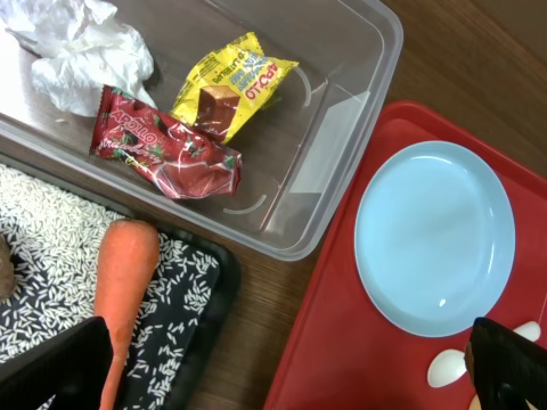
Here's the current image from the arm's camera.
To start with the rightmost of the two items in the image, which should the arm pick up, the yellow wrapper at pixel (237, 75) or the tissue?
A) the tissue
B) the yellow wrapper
B

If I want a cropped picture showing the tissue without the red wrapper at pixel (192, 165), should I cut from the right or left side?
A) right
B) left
A

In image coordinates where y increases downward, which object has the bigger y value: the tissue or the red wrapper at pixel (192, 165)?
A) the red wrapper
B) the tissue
A

